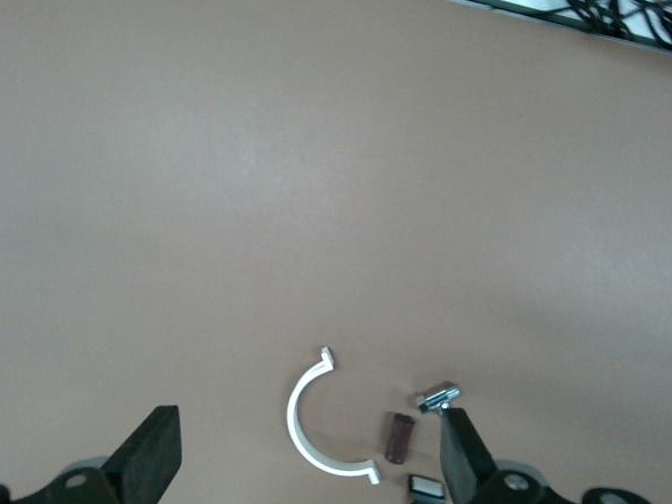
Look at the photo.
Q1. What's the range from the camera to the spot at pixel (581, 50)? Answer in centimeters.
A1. 56.1 centimeters.

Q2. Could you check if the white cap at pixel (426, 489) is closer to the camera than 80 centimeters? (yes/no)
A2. Yes.

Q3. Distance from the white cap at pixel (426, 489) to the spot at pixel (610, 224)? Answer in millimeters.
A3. 429 millimeters.

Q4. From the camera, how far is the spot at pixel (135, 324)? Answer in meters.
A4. 0.647 meters.

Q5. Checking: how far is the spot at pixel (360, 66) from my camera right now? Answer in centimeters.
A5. 59.2 centimeters.

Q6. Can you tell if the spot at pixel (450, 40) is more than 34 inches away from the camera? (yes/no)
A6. No.

